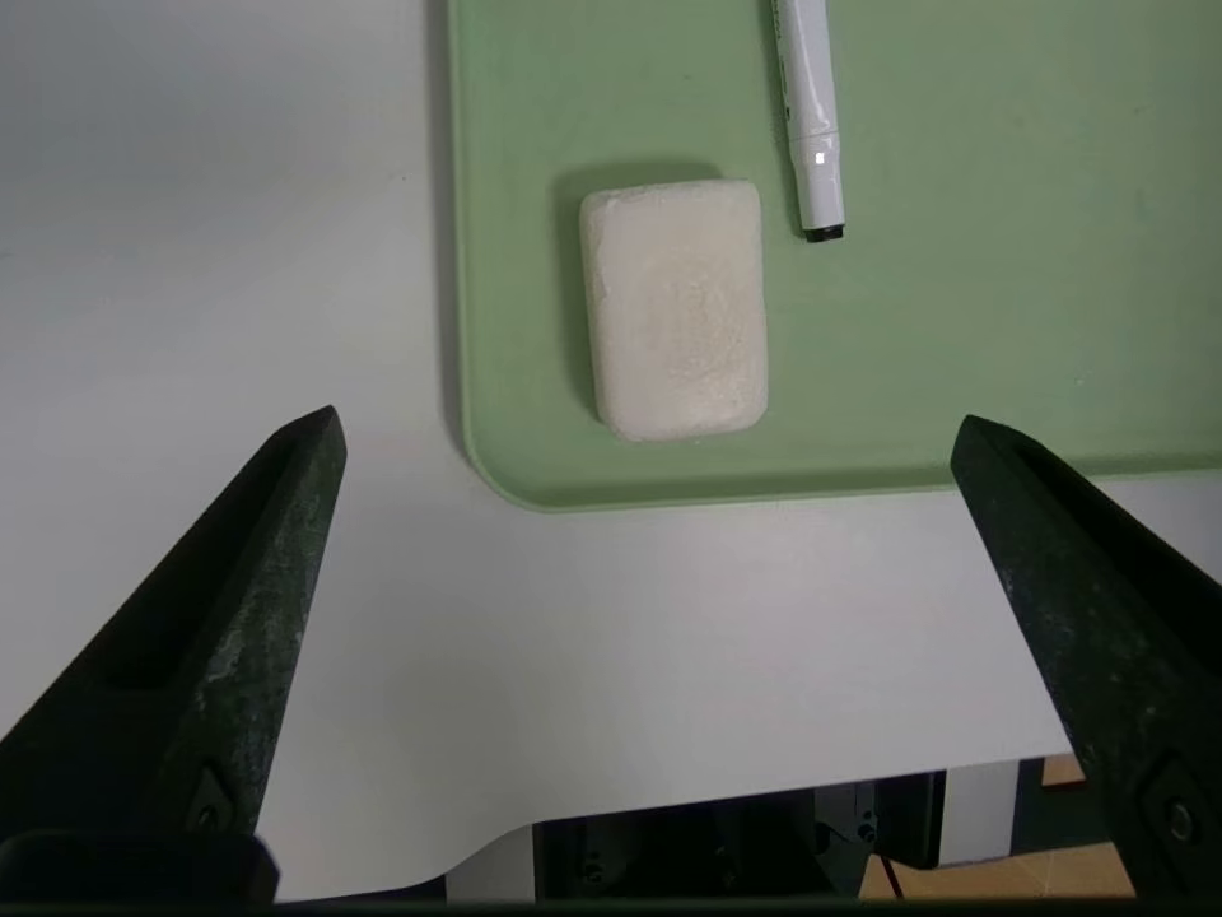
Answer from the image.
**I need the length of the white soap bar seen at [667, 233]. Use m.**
0.084m

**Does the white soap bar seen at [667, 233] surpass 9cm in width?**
no

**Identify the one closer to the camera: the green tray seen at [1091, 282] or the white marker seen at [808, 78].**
the white marker

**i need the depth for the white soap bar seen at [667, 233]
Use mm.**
269mm

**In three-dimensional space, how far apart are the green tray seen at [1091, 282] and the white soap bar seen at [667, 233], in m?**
0.188m

